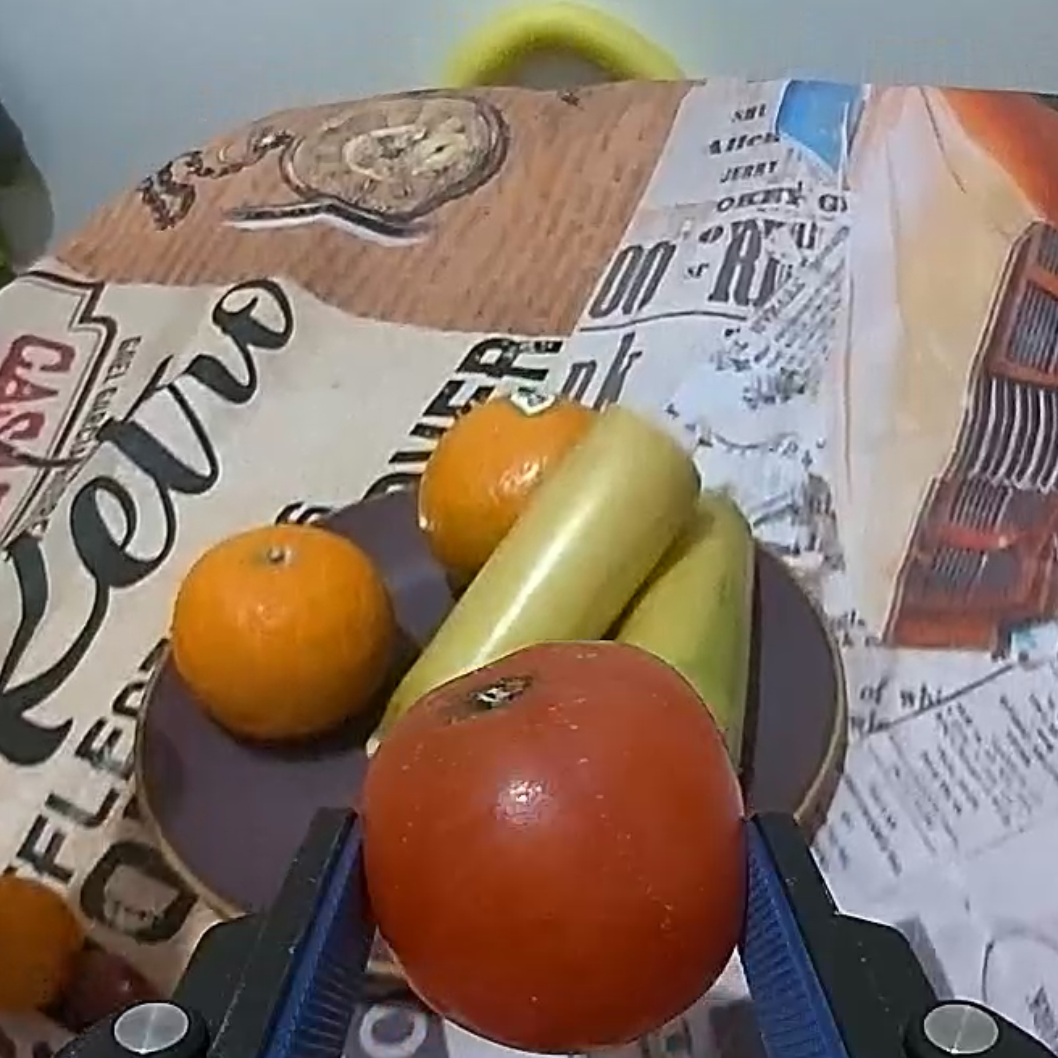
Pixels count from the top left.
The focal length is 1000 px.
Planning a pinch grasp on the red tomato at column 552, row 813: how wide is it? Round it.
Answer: 4 cm
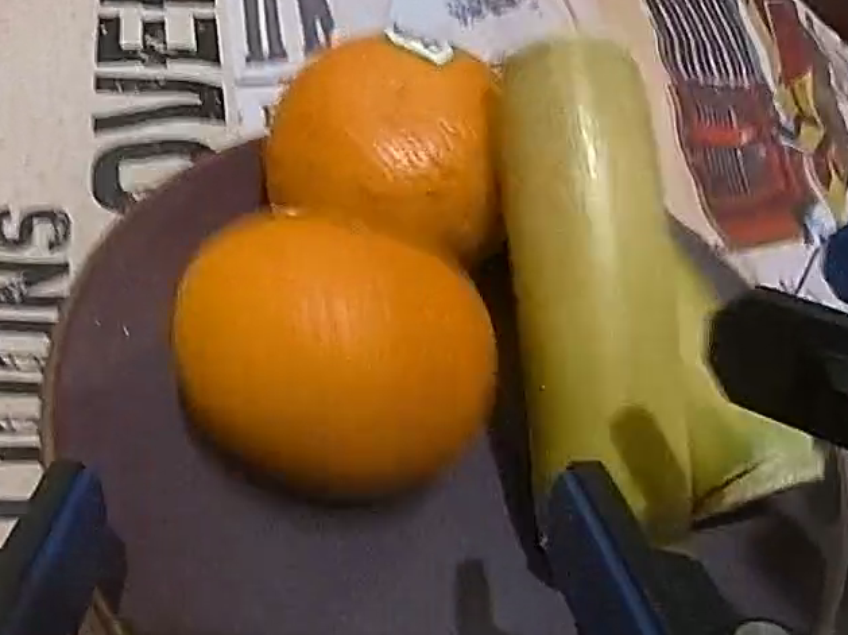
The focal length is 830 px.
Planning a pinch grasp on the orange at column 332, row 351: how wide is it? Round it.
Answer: 6 cm
